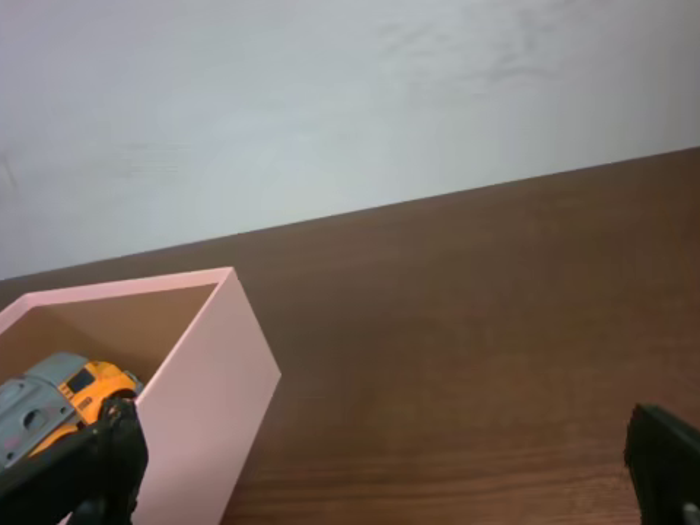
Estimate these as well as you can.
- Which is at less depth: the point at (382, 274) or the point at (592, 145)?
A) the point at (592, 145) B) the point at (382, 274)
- B
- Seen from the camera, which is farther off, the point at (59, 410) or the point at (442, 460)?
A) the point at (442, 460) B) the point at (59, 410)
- B
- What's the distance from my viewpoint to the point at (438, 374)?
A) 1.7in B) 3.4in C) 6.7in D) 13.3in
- D
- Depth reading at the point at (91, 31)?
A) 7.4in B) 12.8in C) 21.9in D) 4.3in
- C
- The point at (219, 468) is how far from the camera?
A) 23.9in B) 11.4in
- B
